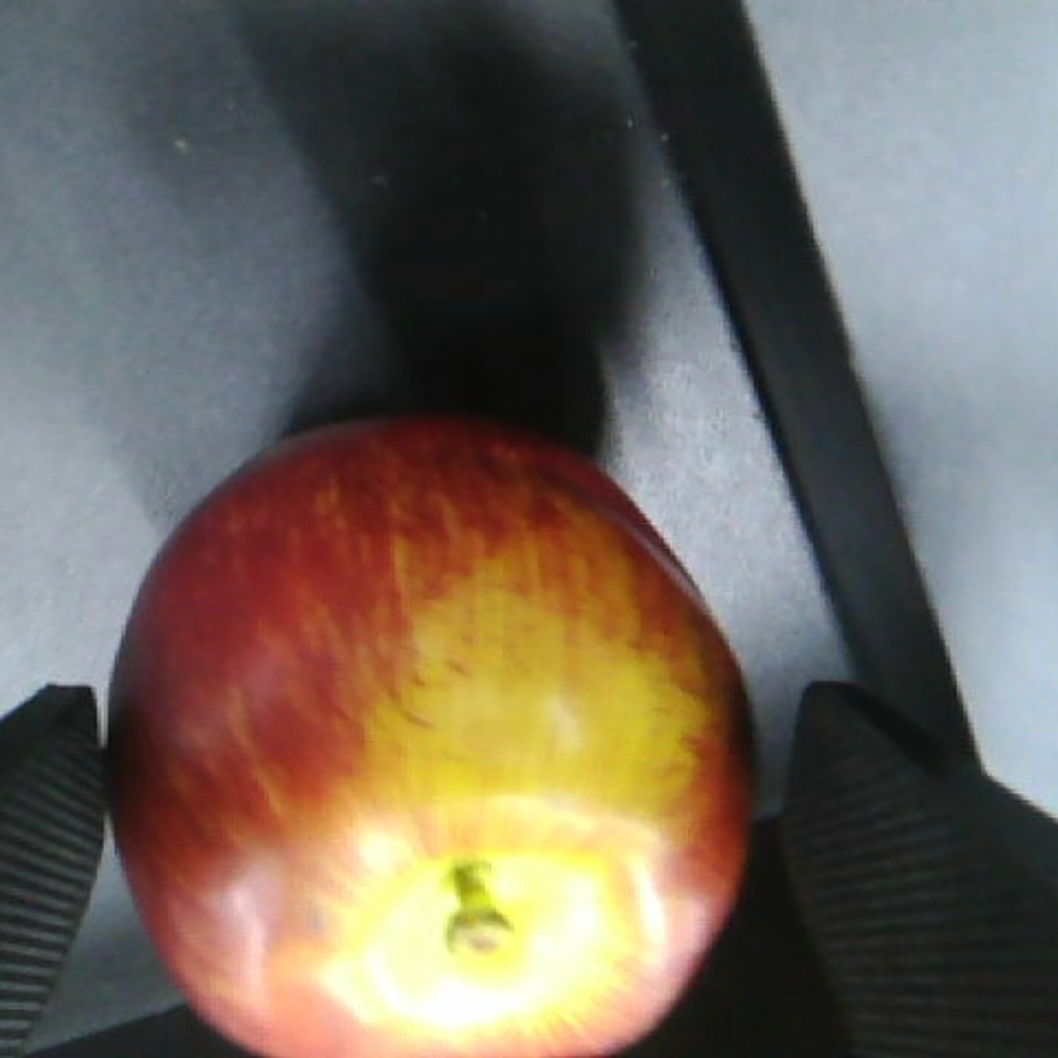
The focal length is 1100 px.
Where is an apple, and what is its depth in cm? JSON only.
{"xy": [433, 776], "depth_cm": 10.2}
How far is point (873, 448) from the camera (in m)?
0.149
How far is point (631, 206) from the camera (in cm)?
15.0
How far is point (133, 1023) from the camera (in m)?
0.230
